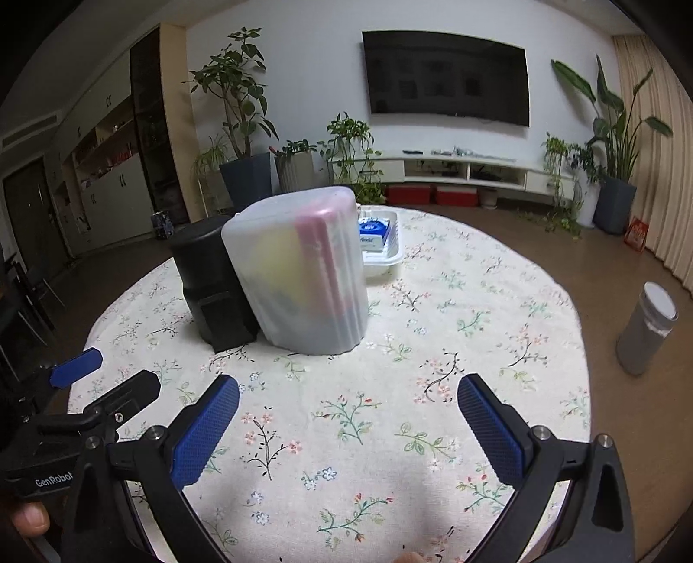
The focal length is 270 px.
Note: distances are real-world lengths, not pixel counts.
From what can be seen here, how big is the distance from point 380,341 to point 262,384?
0.365 ft

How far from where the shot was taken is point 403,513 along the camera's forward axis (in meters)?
0.119

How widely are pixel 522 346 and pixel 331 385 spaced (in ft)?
0.591

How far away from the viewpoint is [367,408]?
18.5cm

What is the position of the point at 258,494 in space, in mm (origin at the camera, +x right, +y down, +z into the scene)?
(-58, 127, 133)

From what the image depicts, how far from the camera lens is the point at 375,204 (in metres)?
1.822

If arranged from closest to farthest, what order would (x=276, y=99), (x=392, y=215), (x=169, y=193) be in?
(x=392, y=215) → (x=276, y=99) → (x=169, y=193)

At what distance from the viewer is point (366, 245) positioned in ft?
1.233

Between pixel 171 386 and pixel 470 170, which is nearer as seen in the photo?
pixel 171 386

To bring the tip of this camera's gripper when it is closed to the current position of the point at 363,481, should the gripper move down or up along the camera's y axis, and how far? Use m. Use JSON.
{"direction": "down", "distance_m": 0.078}

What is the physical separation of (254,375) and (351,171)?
5.815ft

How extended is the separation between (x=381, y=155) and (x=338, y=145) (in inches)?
12.55

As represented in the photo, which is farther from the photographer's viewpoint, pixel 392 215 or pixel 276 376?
pixel 392 215

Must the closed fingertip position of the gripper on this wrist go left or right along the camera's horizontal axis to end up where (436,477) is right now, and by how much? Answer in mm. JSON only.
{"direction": "right", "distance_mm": 56}

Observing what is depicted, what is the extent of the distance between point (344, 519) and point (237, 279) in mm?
213

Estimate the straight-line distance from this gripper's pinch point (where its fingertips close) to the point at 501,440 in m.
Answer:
0.080

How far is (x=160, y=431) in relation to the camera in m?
0.061

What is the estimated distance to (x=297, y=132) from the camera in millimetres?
1808

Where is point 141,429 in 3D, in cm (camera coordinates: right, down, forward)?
(-18.7, 11.7, 16.6)

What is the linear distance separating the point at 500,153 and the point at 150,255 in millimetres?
3140

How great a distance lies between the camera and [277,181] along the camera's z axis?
2.146 metres

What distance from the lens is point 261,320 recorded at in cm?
22.6

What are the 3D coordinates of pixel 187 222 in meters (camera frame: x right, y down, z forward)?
(-1.564, -0.772, 2.183)

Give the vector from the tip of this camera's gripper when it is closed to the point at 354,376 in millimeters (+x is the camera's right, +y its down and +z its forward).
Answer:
(4, 25, 82)

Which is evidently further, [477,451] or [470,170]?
[470,170]

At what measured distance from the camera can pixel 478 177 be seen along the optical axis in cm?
171.3

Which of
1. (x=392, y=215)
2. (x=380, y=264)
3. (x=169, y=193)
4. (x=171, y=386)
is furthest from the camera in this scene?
(x=169, y=193)
